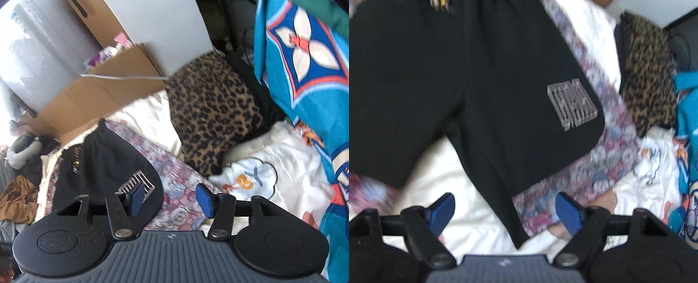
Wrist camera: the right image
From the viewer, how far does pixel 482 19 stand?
12.59 inches

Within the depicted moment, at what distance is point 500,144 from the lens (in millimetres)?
301

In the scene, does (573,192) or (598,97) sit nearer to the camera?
(573,192)

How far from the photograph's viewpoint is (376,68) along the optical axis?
0.246 meters

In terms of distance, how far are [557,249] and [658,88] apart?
1.376 ft

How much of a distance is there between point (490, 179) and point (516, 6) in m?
0.323

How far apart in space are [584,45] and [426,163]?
38.5 cm

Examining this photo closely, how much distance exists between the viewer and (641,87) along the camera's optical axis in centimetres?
42.3

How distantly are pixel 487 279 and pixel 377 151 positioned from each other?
25.2 centimetres

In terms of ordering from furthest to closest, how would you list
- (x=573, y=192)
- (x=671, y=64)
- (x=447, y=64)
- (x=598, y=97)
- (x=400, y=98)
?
(x=671, y=64) > (x=598, y=97) > (x=573, y=192) > (x=447, y=64) > (x=400, y=98)

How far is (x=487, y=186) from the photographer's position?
0.929 ft

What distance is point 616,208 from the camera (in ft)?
1.272

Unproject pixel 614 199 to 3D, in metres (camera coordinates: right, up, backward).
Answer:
(0.183, -0.114, -0.389)

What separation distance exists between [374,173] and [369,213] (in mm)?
189

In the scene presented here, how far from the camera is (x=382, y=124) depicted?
0.780 ft

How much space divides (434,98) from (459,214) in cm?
16.2

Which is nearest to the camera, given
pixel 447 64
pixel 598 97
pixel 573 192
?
pixel 447 64

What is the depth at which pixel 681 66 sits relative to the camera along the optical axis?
2.273 feet

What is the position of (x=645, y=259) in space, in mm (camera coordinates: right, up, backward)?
(40, -37, -53)

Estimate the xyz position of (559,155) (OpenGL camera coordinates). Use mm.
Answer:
(58, -23, -341)

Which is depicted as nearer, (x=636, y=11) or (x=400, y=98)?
(x=400, y=98)

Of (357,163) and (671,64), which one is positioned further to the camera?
(671,64)

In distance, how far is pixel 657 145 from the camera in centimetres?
47.1
